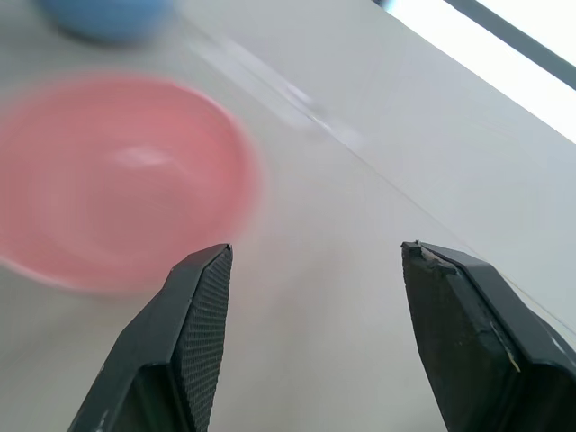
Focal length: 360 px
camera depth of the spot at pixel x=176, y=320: 2.5in.
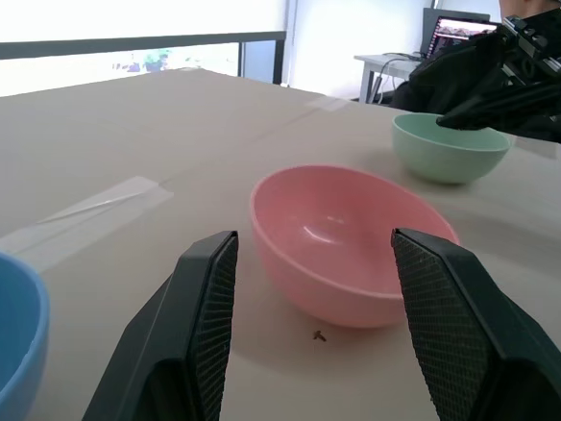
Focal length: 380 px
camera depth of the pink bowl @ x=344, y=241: 11.9in.
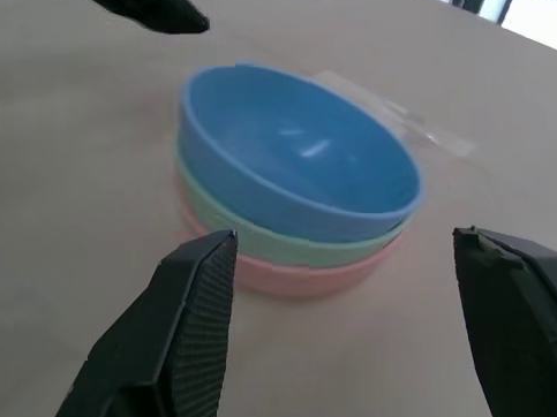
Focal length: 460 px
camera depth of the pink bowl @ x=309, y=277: 9.3in.
